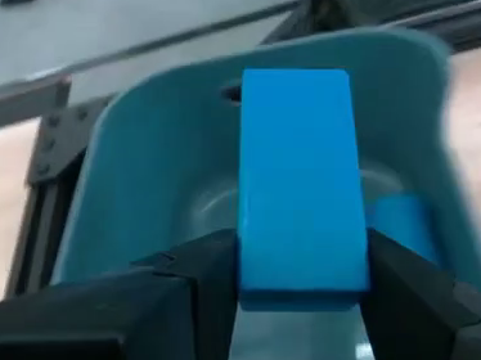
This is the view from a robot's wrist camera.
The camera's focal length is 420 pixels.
<question>The blue block seen at [301, 220], length end to end? Roughly is fine.</question>
<answer>66 millimetres.</answer>
<question>need distance the teal bin seen at [156, 198] to the blue block seen at [301, 220]
Roughly is fine.</question>
<answer>123 millimetres.</answer>
<question>For a two-finger grasp, how wide is the blue block seen at [301, 220]? Roughly is fine.</question>
<answer>30 millimetres.</answer>
<question>Quick one: the teal bin seen at [156, 198] or the blue block seen at [301, 220], which is farther out from the camera?</question>
<answer>The teal bin.</answer>
